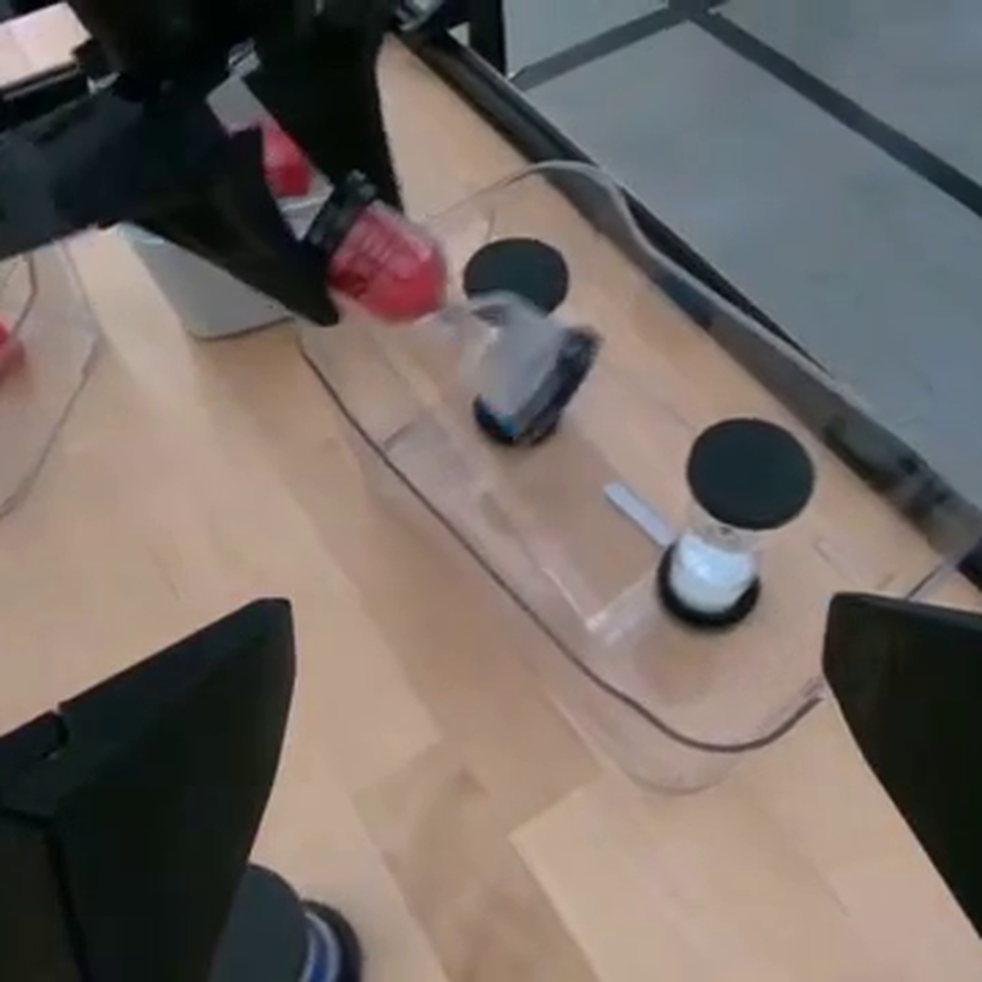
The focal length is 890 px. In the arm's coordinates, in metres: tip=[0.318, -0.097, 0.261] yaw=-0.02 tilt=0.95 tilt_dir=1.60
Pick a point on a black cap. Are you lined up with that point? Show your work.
Black cap: pixel (748, 467)
Spot straight below the gripper: (561, 934)
Error right in the picture ≈ 0.074 m
Error up in the picture ≈ 0.143 m
Picture right, in the arm's axes = (cos(yaw), sin(yaw)) = (cos(-0.02), sin(-0.02)) = (1.000, -0.020)
Picture up, in the arm's axes = (-sin(yaw), cos(yaw)) = (0.020, 1.000)
Move = error right · picture right + error up · picture up = 0.074 · (1.000, -0.020) + 0.143 · (0.020, 1.000) = (0.077, 0.142) m
Target = tip + move = (0.318, -0.097) + (0.077, 0.142) = (0.395, 0.045) m
Distance to move = √(0.077² + 0.142²) = 0.162 m
Lined up (within 0.02 m)? 0.162 ≥ 0.02, so no
